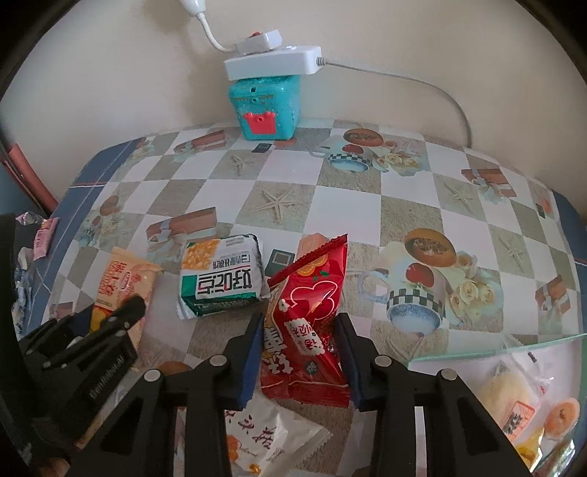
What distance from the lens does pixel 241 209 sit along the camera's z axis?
0.217m

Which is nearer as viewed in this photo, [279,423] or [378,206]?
[279,423]

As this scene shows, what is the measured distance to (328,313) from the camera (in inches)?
4.27

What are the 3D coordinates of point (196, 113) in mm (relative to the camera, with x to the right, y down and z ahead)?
(-180, -258, 312)

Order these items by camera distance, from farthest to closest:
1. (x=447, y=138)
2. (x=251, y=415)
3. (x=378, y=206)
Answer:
(x=447, y=138) > (x=378, y=206) > (x=251, y=415)

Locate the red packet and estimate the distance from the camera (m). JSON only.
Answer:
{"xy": [308, 323], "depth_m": 0.098}

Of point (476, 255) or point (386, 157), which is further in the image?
point (386, 157)

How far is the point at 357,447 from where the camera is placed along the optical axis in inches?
4.37

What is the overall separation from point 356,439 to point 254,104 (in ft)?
1.113

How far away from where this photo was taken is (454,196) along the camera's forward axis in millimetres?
205

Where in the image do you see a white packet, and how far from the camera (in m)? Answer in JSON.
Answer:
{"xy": [272, 433], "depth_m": 0.109}

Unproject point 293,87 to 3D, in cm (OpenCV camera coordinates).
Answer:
(-0.5, -21.0, 21.9)

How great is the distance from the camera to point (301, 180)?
9.04 inches

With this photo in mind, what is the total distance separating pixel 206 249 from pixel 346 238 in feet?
0.350

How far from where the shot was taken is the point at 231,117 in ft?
1.030

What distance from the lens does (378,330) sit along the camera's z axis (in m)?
0.151

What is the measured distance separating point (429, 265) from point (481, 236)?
0.085m

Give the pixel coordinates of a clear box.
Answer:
(460, 381)

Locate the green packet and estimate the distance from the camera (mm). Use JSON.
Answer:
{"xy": [220, 281], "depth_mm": 153}

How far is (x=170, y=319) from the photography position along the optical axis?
0.169 m

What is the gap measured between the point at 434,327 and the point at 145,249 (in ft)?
0.942
